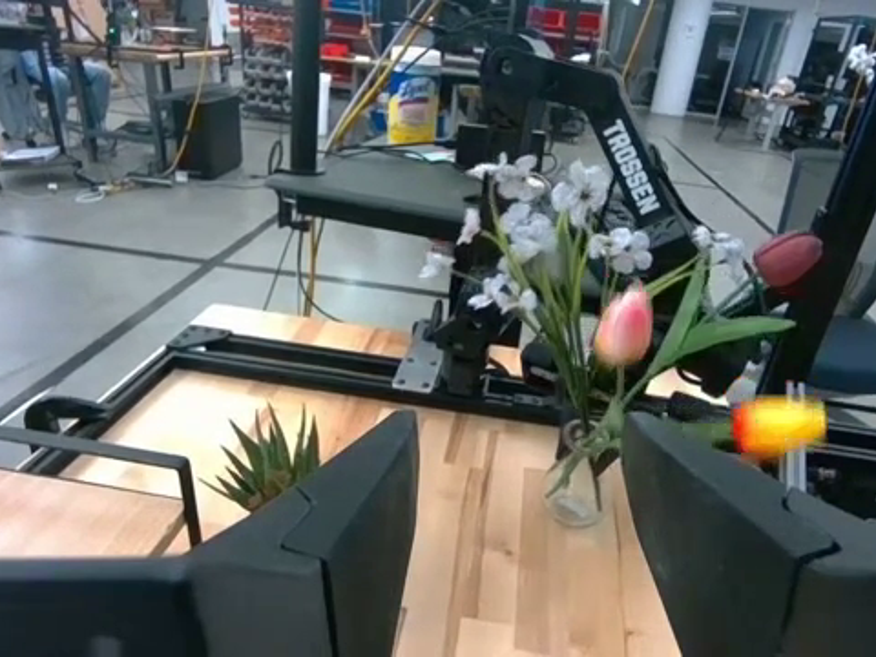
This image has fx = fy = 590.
the tulip at x=628, y=316 left-right relation to gripper - Right.
tool tip to the tulip at x=628, y=316 along axis - 345 millimetres.
